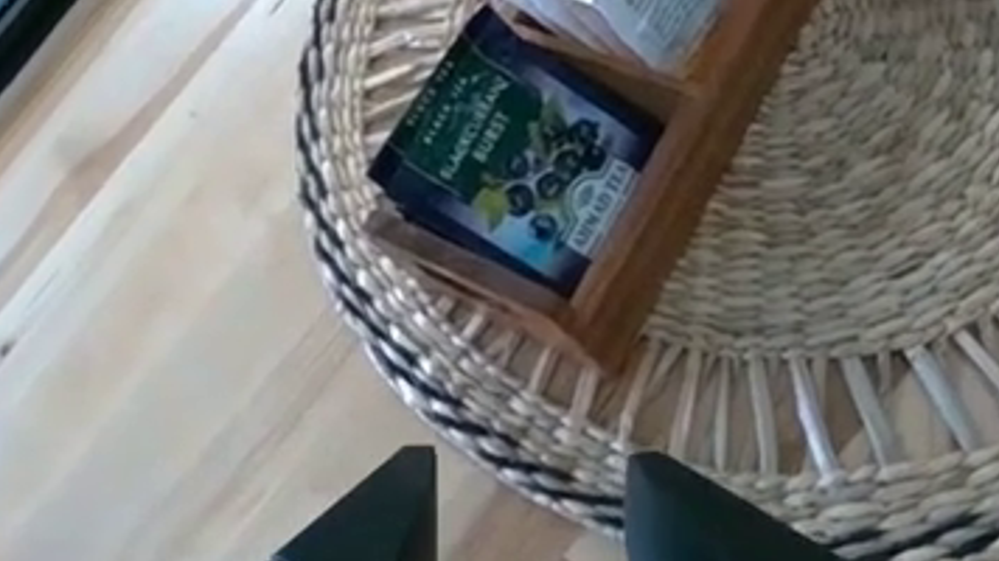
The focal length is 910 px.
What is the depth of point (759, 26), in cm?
28.1
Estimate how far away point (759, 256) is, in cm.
29.8
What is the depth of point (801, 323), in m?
0.287
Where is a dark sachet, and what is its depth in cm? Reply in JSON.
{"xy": [514, 158], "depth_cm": 28.2}
